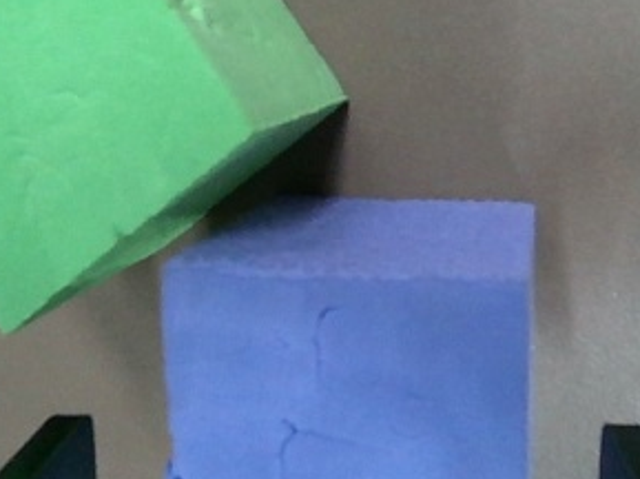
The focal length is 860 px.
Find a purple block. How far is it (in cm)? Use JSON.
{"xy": [348, 333], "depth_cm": 13.4}
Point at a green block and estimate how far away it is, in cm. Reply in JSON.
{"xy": [74, 60], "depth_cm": 13.4}
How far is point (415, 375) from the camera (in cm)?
13.3
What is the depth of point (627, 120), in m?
0.180
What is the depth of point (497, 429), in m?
0.132
